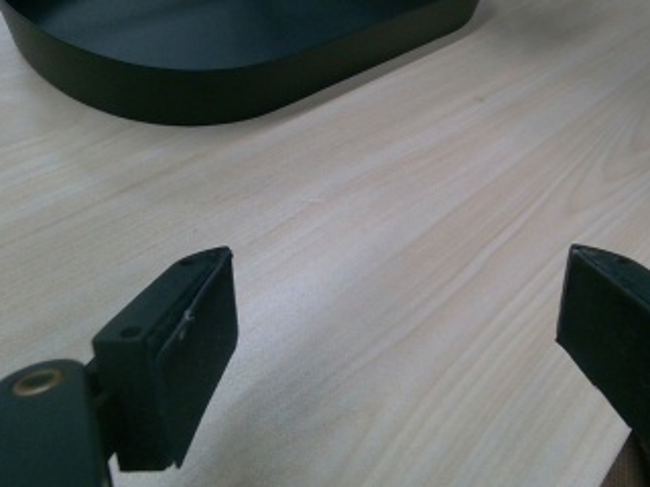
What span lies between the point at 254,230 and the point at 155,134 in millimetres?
62

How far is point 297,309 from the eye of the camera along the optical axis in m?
0.16

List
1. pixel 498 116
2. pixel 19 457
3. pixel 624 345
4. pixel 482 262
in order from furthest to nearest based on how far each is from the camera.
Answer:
pixel 498 116
pixel 482 262
pixel 624 345
pixel 19 457

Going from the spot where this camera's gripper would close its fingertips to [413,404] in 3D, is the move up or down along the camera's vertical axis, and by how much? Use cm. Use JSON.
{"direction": "down", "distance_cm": 4.7}

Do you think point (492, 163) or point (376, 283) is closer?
point (376, 283)

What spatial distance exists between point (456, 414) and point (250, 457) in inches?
2.67

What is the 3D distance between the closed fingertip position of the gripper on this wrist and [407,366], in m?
0.06

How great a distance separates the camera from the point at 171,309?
72 millimetres

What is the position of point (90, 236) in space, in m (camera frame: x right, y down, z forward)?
(-0.081, -0.002, 0.158)

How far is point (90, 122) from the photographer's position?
0.606 ft

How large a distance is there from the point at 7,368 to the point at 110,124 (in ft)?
0.33

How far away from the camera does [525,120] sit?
0.784ft

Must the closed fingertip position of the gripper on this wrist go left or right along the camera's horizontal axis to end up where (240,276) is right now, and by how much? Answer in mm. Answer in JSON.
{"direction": "left", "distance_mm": 48}

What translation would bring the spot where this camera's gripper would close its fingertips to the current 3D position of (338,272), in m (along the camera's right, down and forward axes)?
(-0.013, 0.005, 0.055)

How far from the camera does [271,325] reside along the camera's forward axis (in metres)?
0.15

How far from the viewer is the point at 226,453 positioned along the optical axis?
0.423 feet

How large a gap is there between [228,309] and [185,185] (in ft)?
0.32

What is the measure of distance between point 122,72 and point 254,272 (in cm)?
9.1

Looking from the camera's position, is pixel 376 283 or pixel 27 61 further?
pixel 27 61

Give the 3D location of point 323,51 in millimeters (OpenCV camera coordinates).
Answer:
(0, -88, 201)

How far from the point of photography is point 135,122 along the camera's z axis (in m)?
0.19

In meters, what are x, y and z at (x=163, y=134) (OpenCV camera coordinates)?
(-0.067, -0.046, 0.188)

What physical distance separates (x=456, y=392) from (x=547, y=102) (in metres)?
0.19

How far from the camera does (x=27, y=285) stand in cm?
14.6

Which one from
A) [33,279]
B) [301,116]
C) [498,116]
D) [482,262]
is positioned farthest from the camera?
[498,116]

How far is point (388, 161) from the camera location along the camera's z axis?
0.666 ft
